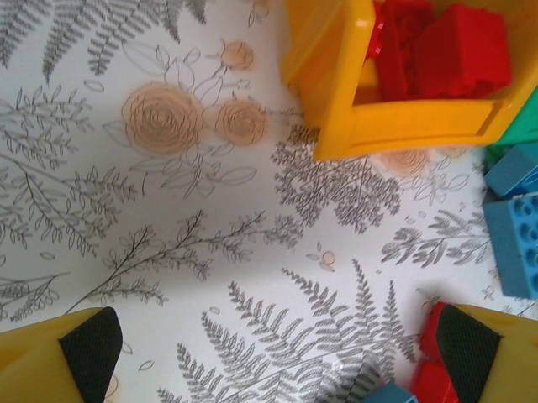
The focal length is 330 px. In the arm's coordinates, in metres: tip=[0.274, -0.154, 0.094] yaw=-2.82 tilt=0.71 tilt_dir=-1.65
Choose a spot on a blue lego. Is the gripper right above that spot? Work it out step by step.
Blue lego: pixel (513, 218)
Going straight down, the gripper lands at: (229, 297)
Error right in the image ~ 0.177 m
Error up in the image ~ 0.041 m
Image right, in the arm's axes = (cos(yaw), sin(yaw)) = (cos(-2.82), sin(-2.82)) = (-0.949, -0.316)
Image up, in the arm's axes = (-sin(yaw), cos(yaw)) = (0.316, -0.949)
Move = error right * image right + error up * image up = 0.177 * (-0.949, -0.316) + 0.041 * (0.316, -0.949) = (-0.155, -0.095) m
Target = tip + move = (0.274, -0.154) + (-0.155, -0.095) = (0.119, -0.249) m
Length of the move = sqrt((-0.155)**2 + (-0.095)**2) = 0.182 m
Lined up (within 0.02 m)? 0.182 >= 0.02, so no
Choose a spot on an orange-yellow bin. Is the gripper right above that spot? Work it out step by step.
Orange-yellow bin: pixel (324, 66)
Going straight down, the gripper lands at: (229, 297)
Error right in the image ~ 0.035 m
Error up in the image ~ 0.105 m
Image right, in the arm's axes = (cos(yaw), sin(yaw)) = (cos(-2.82), sin(-2.82)) = (-0.949, -0.316)
Image up, in the arm's axes = (-sin(yaw), cos(yaw)) = (0.316, -0.949)
Move = error right * image right + error up * image up = 0.035 * (-0.949, -0.316) + 0.105 * (0.316, -0.949) = (0.000, -0.111) m
Target = tip + move = (0.274, -0.154) + (0.000, -0.111) = (0.274, -0.265) m
Length of the move = sqrt(0.000**2 + (-0.111)**2) = 0.111 m
Lined up (within 0.02 m)? 0.111 >= 0.02, so no
